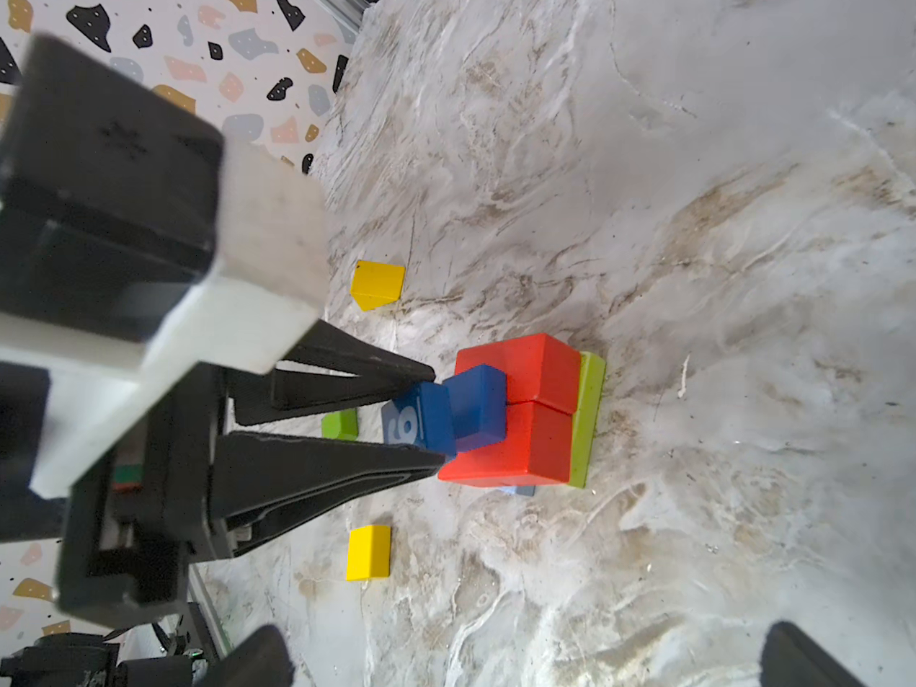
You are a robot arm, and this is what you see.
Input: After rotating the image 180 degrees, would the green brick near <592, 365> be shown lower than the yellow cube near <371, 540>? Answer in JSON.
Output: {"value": "yes"}
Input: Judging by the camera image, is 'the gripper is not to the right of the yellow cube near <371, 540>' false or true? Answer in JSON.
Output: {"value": "false"}
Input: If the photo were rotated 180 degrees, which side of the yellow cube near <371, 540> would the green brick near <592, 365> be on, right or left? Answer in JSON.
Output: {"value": "left"}
